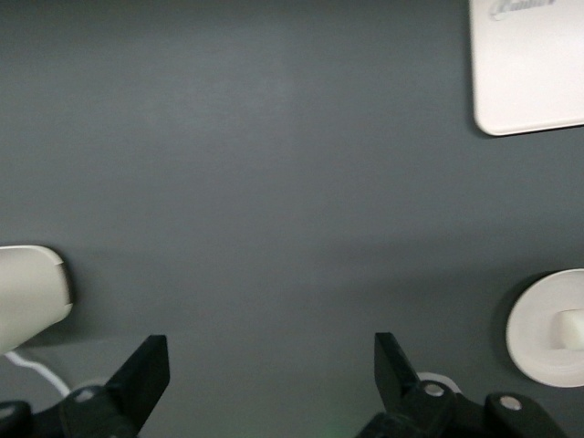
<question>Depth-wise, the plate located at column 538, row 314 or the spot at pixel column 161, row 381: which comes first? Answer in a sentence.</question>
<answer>Checking the plate located at column 538, row 314 against the spot at pixel column 161, row 381, the one with less depth is the spot at pixel column 161, row 381.</answer>
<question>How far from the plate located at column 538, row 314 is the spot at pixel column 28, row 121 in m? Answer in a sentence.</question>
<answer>Measured point to point, the spot at pixel column 28, row 121 and the plate located at column 538, row 314 are 0.861 meters apart.</answer>
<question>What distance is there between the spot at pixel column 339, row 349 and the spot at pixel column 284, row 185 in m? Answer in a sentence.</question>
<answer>The distance separating the spot at pixel column 339, row 349 and the spot at pixel column 284, row 185 is roughly 0.289 meters.</answer>
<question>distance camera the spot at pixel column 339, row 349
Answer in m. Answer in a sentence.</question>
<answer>The spot at pixel column 339, row 349 has a depth from the camera of 0.594 meters.</answer>
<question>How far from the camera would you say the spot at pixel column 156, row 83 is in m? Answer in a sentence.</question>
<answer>The distance between the lens and the spot at pixel column 156, row 83 is 0.527 meters.</answer>
